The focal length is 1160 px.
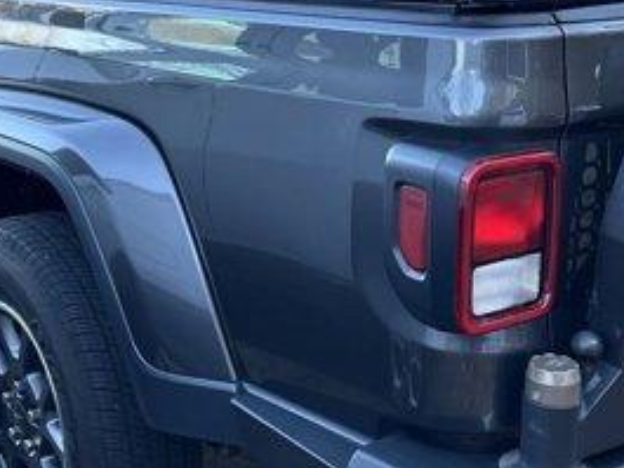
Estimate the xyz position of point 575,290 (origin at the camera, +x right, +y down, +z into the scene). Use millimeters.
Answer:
(442, 94, 1941)

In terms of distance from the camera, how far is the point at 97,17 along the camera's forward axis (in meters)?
2.47

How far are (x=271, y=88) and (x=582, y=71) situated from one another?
21.3 inches

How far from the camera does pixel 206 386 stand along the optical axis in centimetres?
227

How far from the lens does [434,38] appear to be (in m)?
1.77

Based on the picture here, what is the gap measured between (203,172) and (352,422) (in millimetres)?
544

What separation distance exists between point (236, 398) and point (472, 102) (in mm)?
815

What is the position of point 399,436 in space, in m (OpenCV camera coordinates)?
(0.15, 0.34, 1.98)

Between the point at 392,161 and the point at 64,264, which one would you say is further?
the point at 64,264

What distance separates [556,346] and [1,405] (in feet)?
5.07

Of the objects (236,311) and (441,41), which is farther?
(236,311)

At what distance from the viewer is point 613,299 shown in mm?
1890

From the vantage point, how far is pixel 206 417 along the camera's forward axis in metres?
2.28

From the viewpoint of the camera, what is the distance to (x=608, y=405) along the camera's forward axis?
6.29 feet

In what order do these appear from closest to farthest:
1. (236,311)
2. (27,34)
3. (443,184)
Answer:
1. (443,184)
2. (236,311)
3. (27,34)

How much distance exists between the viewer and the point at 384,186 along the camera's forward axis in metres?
1.84

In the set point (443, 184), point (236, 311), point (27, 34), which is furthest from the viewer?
point (27, 34)

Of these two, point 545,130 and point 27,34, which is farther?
point 27,34

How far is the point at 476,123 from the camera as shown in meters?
1.73

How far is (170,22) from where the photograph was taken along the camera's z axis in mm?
2273

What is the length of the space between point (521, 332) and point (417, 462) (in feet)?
0.90

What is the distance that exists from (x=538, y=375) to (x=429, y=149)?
1.28ft

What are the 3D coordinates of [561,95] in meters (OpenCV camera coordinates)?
(0.39, -0.22, 1.80)
